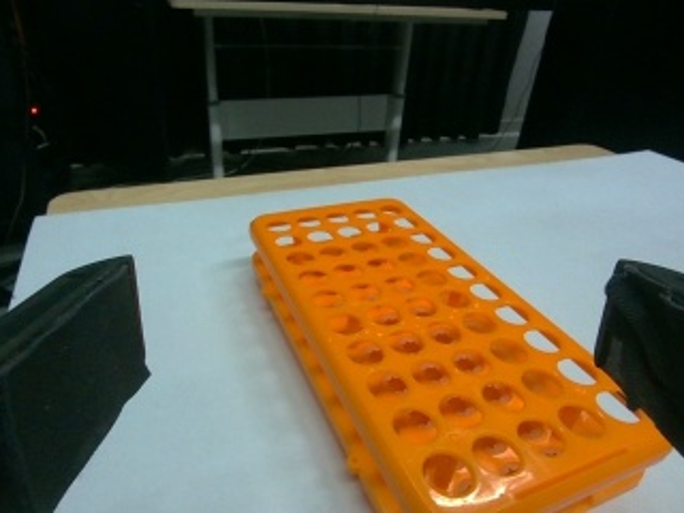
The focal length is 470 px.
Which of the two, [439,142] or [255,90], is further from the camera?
[439,142]

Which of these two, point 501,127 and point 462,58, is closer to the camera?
point 462,58

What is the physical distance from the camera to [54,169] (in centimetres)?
169.7

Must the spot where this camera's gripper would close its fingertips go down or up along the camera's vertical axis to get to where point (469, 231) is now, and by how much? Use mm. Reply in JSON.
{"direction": "up", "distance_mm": 31}

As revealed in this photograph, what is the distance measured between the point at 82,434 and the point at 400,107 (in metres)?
1.999

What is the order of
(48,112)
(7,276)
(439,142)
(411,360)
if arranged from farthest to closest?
(439,142)
(48,112)
(7,276)
(411,360)

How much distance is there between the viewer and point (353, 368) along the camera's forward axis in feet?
0.696

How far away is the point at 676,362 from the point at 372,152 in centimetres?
241.6

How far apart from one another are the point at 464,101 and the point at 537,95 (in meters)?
1.070

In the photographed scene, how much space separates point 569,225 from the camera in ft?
1.538

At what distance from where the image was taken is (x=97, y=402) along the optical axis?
0.075 metres

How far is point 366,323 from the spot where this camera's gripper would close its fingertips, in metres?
0.131

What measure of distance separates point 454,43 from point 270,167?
3.817 ft

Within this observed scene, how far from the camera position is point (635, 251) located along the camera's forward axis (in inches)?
17.03

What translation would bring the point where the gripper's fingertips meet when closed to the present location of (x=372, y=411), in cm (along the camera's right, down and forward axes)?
(0.7, 5.7, 7.9)

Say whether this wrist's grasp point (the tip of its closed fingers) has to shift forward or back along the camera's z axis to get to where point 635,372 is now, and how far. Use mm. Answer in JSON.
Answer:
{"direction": "back", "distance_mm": 35}

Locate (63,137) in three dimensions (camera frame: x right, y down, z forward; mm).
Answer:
(-1148, -488, 1858)

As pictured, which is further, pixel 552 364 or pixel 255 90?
pixel 255 90

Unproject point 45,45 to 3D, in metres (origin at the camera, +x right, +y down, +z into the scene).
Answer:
(-1.111, -0.791, 1.690)

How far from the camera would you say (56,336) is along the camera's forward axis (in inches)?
2.55

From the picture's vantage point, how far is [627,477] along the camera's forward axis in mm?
190

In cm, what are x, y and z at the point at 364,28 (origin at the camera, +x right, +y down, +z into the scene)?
(9.8, -100.5, 205.0)

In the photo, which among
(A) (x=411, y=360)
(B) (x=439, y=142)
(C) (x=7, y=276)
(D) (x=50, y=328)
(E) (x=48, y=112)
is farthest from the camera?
(B) (x=439, y=142)

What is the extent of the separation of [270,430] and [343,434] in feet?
0.144

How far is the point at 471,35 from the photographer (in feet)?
7.960

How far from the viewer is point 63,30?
1609 mm

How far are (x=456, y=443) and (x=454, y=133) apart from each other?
2714 millimetres
